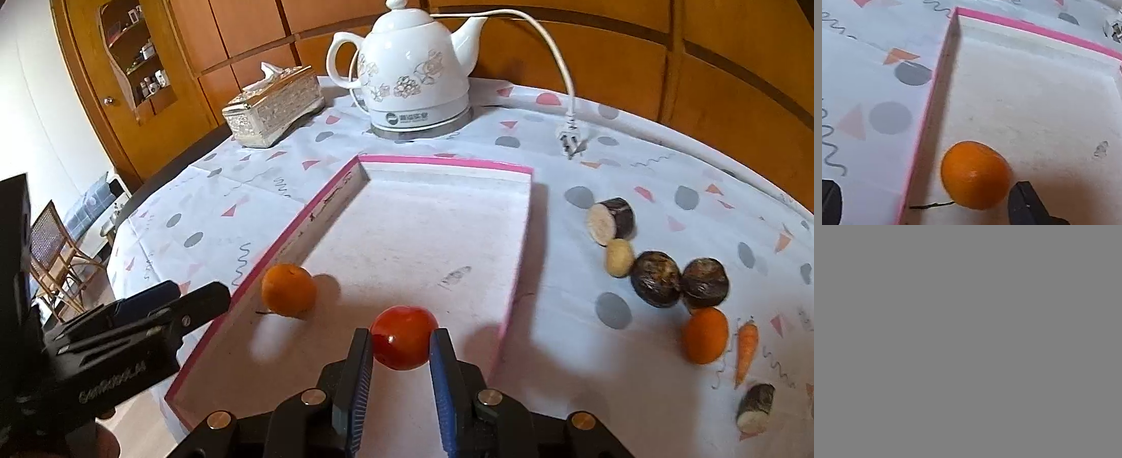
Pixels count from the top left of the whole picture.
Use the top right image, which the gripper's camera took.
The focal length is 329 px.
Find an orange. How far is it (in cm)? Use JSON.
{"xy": [975, 175], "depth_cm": 16.7}
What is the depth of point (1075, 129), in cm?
24.7
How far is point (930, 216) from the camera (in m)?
0.180
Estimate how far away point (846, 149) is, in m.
0.207
